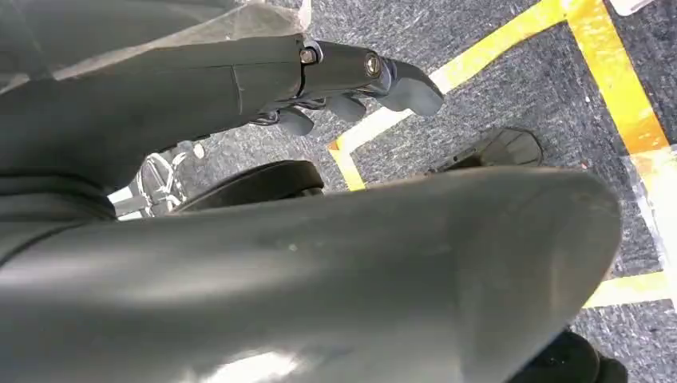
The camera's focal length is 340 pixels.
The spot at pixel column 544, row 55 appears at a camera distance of 54 cm.
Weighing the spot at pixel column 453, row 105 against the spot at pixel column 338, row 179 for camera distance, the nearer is the spot at pixel column 453, row 105.
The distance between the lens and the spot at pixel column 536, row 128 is 57 cm.
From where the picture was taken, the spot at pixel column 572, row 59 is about 52 cm away.
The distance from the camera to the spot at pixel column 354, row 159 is 80 cm.
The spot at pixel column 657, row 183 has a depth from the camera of 50 cm.
